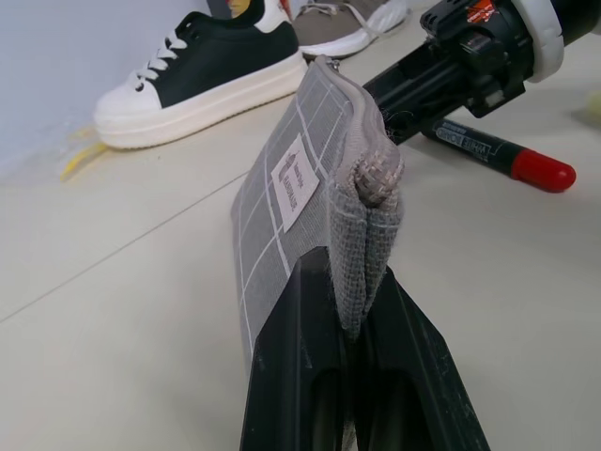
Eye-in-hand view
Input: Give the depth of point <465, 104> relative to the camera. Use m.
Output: 0.212
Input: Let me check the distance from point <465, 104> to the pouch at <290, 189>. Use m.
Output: 0.132
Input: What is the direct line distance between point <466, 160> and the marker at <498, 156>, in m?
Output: 0.024
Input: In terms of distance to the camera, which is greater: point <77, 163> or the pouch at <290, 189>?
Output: point <77, 163>
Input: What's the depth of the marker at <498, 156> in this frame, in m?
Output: 0.232
